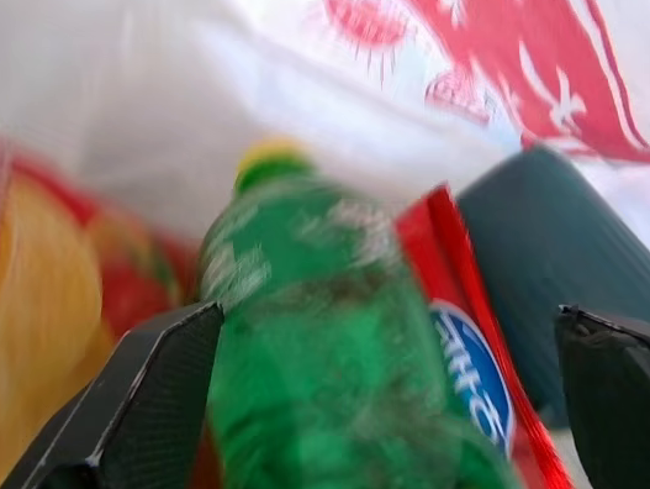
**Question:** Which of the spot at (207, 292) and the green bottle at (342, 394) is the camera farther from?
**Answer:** The spot at (207, 292)

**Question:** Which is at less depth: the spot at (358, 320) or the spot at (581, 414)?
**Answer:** The spot at (581, 414)

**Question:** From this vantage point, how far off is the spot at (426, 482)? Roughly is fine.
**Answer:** 9 centimetres

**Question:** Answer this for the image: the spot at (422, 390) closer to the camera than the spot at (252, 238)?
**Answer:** Yep

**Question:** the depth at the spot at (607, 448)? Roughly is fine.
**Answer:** 8 centimetres

